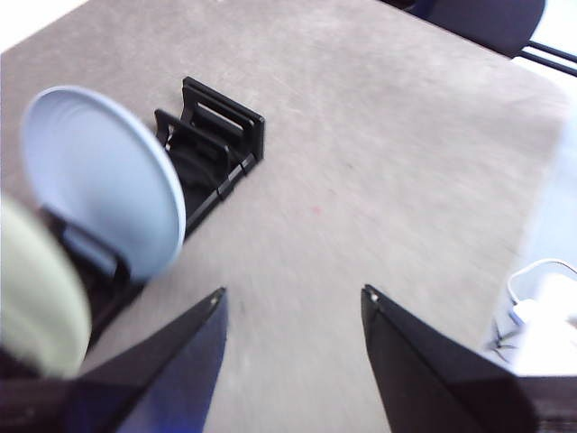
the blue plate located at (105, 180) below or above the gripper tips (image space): Above.
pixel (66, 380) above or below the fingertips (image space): Below.
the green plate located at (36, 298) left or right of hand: Left.
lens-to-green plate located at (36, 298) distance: 36 cm.
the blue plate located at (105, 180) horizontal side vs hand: Left.
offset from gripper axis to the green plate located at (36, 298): Left: 23 cm, then down: 12 cm.
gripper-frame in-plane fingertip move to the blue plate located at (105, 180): Left: 19 cm, then down: 4 cm.
